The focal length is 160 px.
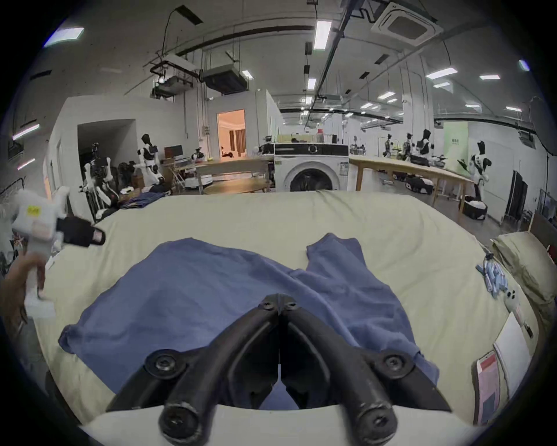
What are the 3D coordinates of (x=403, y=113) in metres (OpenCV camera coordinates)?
(4.686, -4.070, 4.057)

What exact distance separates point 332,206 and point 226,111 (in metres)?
6.500

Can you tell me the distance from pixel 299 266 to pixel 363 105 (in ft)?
29.010

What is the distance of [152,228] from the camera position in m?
0.538

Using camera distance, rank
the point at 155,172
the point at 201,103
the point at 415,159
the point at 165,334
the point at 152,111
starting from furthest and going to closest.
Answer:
the point at 201,103 > the point at 152,111 > the point at 155,172 > the point at 415,159 > the point at 165,334

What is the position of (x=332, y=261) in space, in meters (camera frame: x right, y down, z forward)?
(0.112, 0.079, 0.322)

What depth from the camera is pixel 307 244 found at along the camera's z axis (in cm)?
41.7

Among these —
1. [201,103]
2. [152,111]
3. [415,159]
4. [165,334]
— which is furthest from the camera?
[201,103]

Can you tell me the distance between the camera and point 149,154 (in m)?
2.648

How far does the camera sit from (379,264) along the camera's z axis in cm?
32.1

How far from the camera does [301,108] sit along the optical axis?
6592mm

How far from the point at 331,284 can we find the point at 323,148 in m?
1.116

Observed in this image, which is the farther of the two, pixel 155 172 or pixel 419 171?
pixel 155 172

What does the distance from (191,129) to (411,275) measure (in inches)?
261.11

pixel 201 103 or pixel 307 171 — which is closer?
pixel 307 171

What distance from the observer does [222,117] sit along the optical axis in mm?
5731

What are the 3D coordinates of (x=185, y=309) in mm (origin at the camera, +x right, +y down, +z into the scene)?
(-161, 150, 231)

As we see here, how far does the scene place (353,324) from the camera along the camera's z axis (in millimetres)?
198

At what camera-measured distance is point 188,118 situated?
4.583 m

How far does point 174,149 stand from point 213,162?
14.132ft

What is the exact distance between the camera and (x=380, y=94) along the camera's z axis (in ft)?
16.707

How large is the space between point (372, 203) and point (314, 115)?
7710 mm

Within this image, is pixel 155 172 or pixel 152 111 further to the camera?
pixel 152 111
